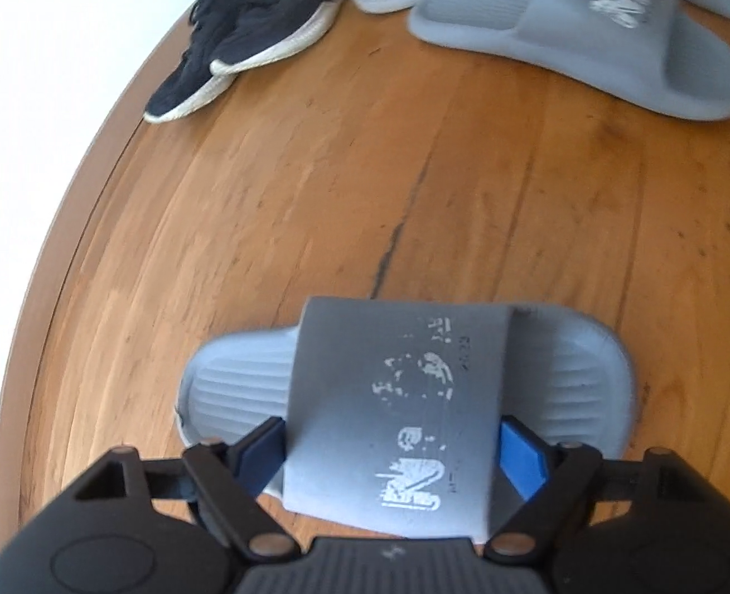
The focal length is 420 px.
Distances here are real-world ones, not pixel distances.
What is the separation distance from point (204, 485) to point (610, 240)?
0.206 meters

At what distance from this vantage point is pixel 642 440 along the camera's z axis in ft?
0.482

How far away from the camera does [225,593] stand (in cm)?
4.6

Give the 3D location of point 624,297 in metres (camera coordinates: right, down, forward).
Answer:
(0.127, -0.002, 0.171)

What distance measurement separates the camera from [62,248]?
1.588 ft

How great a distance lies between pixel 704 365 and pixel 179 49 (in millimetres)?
776

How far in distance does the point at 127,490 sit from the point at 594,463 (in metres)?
0.107

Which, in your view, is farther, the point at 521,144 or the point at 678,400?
the point at 521,144

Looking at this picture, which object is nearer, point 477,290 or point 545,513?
point 545,513

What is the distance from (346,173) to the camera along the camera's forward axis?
28.4 centimetres

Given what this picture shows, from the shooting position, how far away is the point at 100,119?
0.486 metres

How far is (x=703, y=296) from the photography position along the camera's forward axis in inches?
5.99

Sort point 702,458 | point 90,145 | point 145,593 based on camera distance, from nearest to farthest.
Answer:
point 145,593 → point 702,458 → point 90,145

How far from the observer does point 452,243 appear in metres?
0.224

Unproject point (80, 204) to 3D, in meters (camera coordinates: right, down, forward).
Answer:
(-0.430, -0.148, 0.495)

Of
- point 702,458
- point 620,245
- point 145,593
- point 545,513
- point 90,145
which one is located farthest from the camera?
point 90,145

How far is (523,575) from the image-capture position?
0.047 metres

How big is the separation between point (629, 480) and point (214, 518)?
93mm

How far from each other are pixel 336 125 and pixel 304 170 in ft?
0.152

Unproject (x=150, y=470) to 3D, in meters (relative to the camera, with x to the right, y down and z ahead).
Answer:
(-0.054, 0.041, 0.084)

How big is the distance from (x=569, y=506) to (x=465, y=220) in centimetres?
18.2

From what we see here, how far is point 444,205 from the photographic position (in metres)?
0.235
